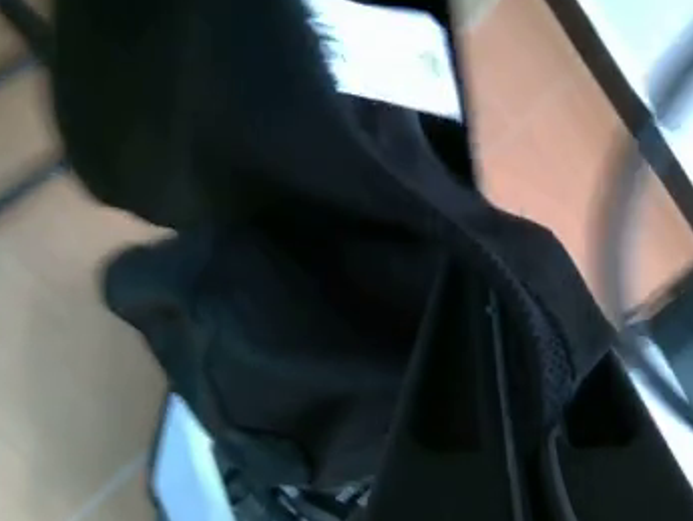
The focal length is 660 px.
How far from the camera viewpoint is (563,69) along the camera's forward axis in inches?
58.79

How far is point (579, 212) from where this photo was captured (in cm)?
146.9

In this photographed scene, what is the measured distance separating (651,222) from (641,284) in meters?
0.158

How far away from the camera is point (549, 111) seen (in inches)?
58.00

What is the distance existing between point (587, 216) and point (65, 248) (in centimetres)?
107.3

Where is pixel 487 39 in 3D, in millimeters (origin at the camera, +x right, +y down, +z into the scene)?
(320, -498, 1453)

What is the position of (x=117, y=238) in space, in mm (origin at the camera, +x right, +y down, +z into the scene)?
(-380, -37, 1188)

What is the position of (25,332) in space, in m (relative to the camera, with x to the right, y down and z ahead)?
(-0.507, 0.117, 1.138)

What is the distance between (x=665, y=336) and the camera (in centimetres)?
46.9

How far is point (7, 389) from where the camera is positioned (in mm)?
1123

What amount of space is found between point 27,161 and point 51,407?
1.315ft

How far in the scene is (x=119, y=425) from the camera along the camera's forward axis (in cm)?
115.9

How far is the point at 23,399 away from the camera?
44.37 inches

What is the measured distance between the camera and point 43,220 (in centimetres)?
116.2

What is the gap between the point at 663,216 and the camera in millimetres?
1529
